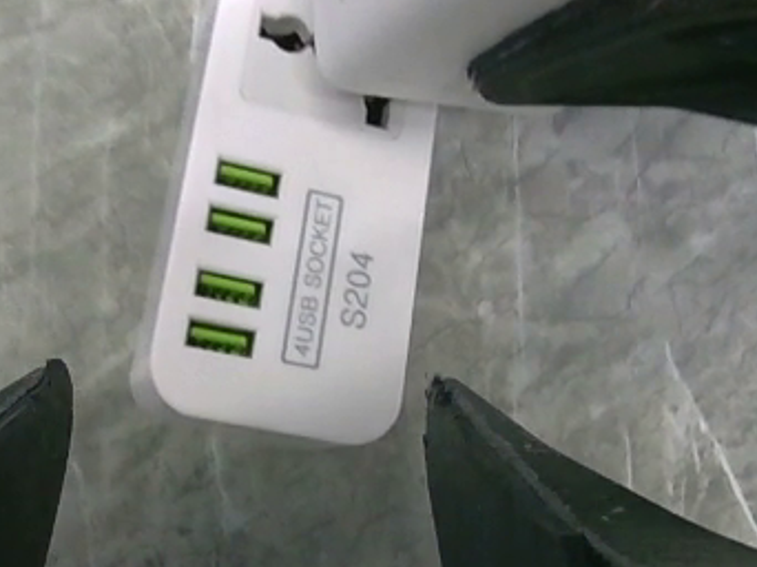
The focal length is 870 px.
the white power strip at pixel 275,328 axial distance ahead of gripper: 1.6 cm.
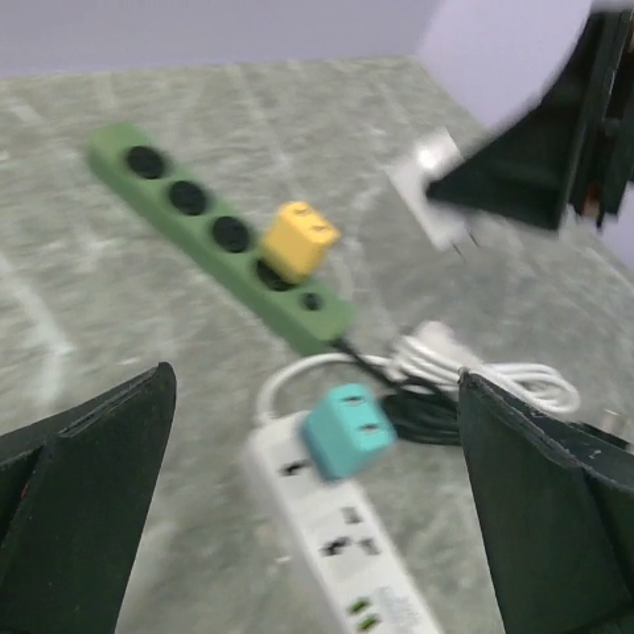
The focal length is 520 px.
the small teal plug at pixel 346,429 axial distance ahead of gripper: 4.9 cm.
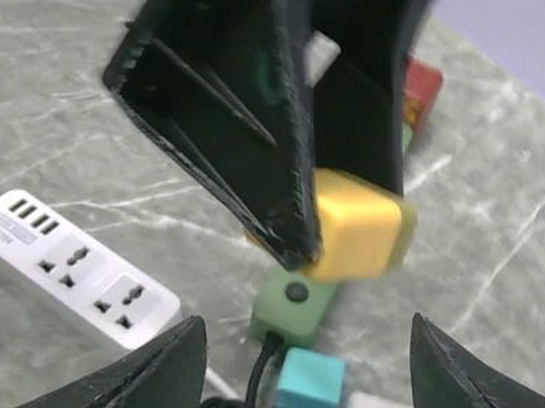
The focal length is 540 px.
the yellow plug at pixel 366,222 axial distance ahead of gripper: 3.4 cm.
